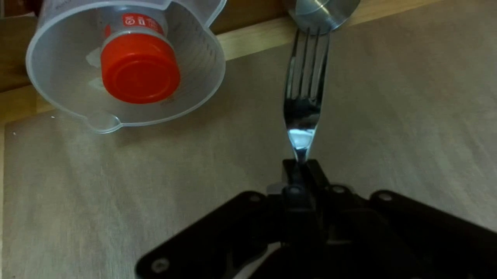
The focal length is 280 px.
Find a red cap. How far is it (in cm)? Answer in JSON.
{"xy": [140, 71], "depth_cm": 19.8}
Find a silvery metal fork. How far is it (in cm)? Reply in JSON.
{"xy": [299, 132], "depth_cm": 16.9}
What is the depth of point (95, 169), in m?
0.29
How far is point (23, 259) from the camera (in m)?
0.26
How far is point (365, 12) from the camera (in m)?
0.36
